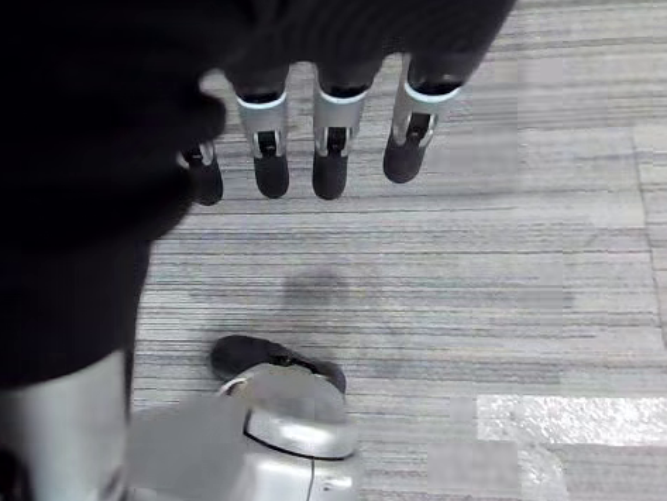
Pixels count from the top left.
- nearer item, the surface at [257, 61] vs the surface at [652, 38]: surface at [257, 61]
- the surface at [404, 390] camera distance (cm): 58.5
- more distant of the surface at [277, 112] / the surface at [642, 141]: surface at [642, 141]
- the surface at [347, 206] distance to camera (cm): 63.6
